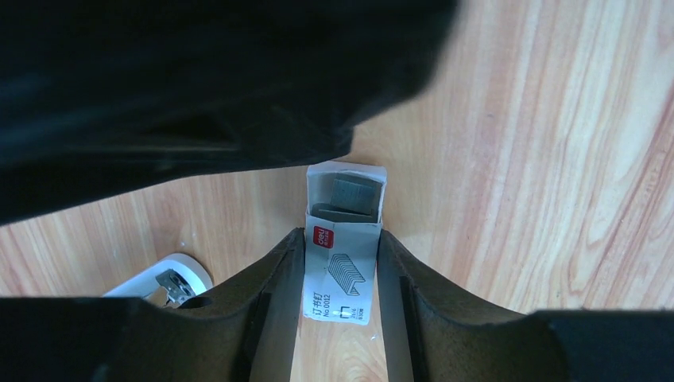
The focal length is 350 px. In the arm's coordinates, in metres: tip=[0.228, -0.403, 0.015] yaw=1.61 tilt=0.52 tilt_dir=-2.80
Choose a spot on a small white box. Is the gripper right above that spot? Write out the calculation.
Small white box: pixel (342, 243)
Where the gripper would land: (339, 234)
Offset right in the picture ~ 0.004 m
Offset up in the picture ~ 0.006 m (measured parallel to the ground, though from here the point appears below the landing spot)
Picture right, in the arm's axes = (cos(yaw), sin(yaw)) = (cos(1.61), sin(1.61)) = (-0.039, 0.999)
Picture up, in the arm's axes = (-sin(yaw), cos(yaw)) = (-0.999, -0.039)
Move = offset right * picture right + offset up * picture up = 0.004 * (-0.039, 0.999) + 0.006 * (-0.999, -0.039) = (-0.006, 0.004) m
New position = tip + move = (0.228, -0.403) + (-0.006, 0.004) = (0.222, -0.399) m
Distance to move = sqrt((-0.006)**2 + 0.004**2) = 0.007 m
Lined up (within 0.02 m)? 0.007 < 0.02, so yes
